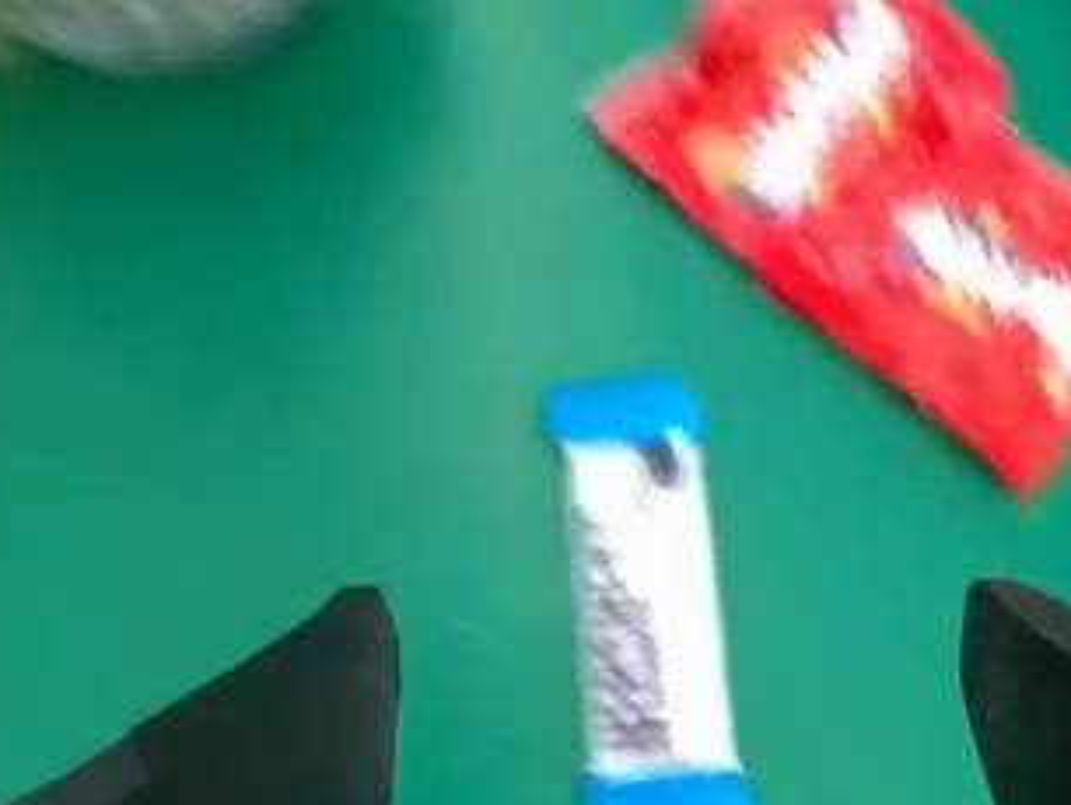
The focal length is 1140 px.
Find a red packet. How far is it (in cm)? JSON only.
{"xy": [894, 183], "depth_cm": 27.1}
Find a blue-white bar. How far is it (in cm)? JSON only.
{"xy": [635, 610], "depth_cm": 24.7}
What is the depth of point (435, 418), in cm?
25.4
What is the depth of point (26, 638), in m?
0.235
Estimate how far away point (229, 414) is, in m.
0.249
